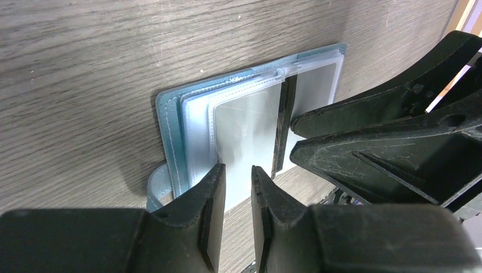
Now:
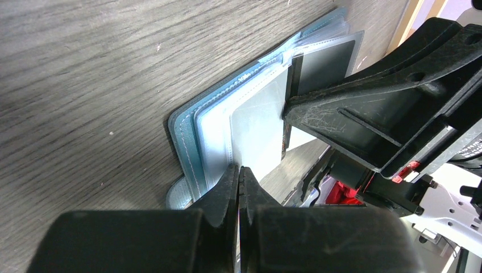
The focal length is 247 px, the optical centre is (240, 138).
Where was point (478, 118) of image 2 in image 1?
out of view
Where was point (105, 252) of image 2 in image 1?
on the gripper
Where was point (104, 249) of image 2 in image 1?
on the gripper
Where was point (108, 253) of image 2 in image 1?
on the gripper
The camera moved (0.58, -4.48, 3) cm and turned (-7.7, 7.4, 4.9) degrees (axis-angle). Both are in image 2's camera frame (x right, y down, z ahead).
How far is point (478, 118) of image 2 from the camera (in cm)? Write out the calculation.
In image 1: out of view, so can't triangulate
Estimated depth ≈ 14.2 cm
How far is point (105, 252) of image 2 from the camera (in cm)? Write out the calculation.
In image 1: it moves with the camera, so can't triangulate
Estimated depth ≈ 3.1 cm
